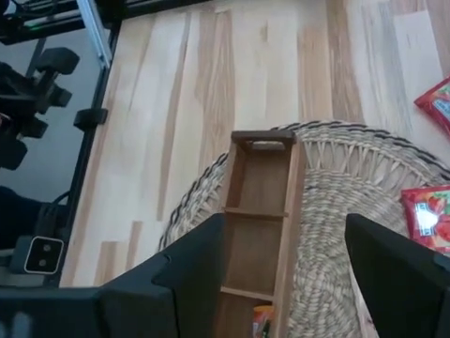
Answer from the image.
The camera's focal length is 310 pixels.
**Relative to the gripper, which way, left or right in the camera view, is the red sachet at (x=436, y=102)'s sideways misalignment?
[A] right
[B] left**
A

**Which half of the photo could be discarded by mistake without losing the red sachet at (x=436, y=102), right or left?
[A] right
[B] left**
B

